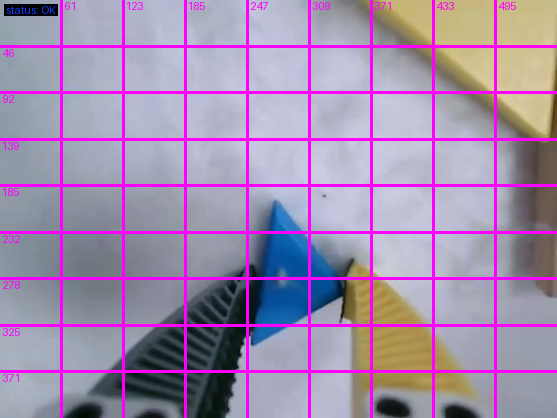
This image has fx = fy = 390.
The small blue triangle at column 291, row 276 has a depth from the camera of 11.3 cm.
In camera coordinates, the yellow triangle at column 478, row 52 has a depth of 8.7 cm.
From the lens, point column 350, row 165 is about 10.7 cm away.
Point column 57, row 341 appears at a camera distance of 13.2 cm.
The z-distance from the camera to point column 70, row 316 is 12.8 cm.
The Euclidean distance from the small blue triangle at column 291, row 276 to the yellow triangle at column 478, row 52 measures 7.2 cm.
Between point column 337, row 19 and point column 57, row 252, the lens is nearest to point column 337, row 19.
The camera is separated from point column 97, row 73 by 9.7 cm.
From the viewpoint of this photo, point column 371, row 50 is 9.6 cm away.
